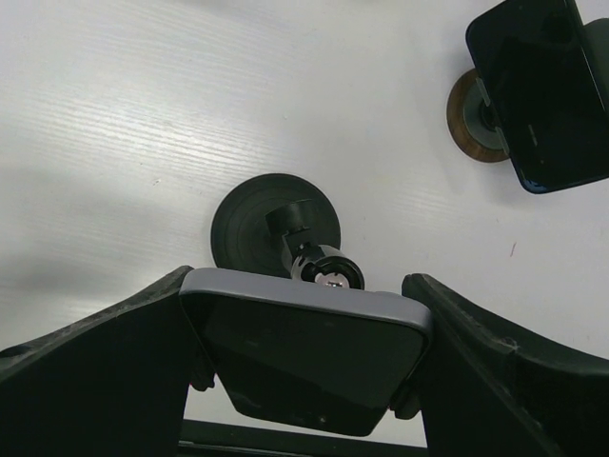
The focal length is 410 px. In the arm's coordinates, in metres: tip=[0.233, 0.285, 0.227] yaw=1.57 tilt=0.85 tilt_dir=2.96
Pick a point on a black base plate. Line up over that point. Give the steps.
Black base plate: at (245, 252)
Where the gripper would land: (304, 276)
Error right in the image ≈ -0.013 m
Error up in the image ≈ -0.012 m (measured parallel to the ground, though from here the point appears above the landing spot)
Image right, in the arm's axes = (cos(yaw), sin(yaw)) = (cos(1.57), sin(1.57)) = (0.001, 1.000)
Image up, in the arm's axes = (-sin(yaw), cos(yaw)) = (-1.000, 0.001)
Move = error right × image right + error up × image up = -0.013 × (0.001, 1.000) + (-0.012) × (-1.000, 0.001) = (0.012, -0.013) m
Goal = tip + move = (0.233, 0.285) + (0.012, -0.013) = (0.245, 0.272) m
Length of the move = √(0.012² + (-0.013)²) = 0.018 m
Lined up before the move (within 0.02 m)? 0.018 < 0.02, so yes
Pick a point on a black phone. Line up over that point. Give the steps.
Black phone: at (525, 38)
Where the gripper would land: (304, 276)
Error right in the image ≈ 0.190 m
Error up in the image ≈ 0.152 m
Image right, in the arm's axes = (cos(yaw), sin(yaw)) = (cos(1.57), sin(1.57)) = (0.001, 1.000)
Image up, in the arm's axes = (-sin(yaw), cos(yaw)) = (-1.000, 0.001)
Move = error right × image right + error up × image up = 0.190 × (0.001, 1.000) + 0.152 × (-1.000, 0.001) = (-0.152, 0.190) m
Goal = tip + move = (0.233, 0.285) + (-0.152, 0.190) = (0.081, 0.475) m
Length of the move = √((-0.152)² + 0.190²) = 0.243 m
Lined up before the move (within 0.02 m)? 0.243 ≥ 0.02, so no
